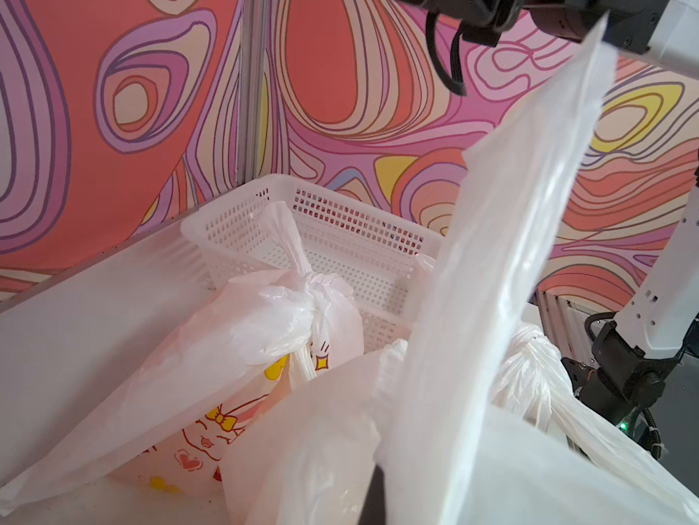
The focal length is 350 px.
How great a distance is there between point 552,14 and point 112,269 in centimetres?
58.9

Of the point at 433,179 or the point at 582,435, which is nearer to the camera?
the point at 582,435

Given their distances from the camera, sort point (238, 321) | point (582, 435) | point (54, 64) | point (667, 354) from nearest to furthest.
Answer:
point (582, 435) → point (238, 321) → point (667, 354) → point (54, 64)

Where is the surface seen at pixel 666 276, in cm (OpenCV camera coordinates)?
(36.0, 1.5, 34.7)

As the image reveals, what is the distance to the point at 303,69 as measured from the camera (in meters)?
0.729

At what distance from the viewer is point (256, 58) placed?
2.443 ft

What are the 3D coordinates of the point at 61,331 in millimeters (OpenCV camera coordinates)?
(-325, 76, 442)

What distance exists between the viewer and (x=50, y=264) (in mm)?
528

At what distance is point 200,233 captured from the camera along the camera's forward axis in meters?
0.484

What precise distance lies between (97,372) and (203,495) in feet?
0.606

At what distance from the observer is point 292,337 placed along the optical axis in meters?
0.284

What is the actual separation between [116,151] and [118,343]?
0.282 metres

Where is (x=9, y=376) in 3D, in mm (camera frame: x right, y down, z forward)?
(-333, 108, 389)

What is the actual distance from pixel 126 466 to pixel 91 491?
31 mm

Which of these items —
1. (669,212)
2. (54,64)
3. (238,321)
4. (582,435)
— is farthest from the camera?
(669,212)

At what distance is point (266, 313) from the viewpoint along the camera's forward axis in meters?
0.286

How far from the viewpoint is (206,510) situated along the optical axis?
0.313 m

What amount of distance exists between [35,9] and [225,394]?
45.5cm

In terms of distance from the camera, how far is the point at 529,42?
55.8 cm

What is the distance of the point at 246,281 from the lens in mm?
322

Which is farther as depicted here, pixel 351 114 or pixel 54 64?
pixel 351 114

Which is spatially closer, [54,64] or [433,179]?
[54,64]

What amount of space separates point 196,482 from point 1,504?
0.123 meters
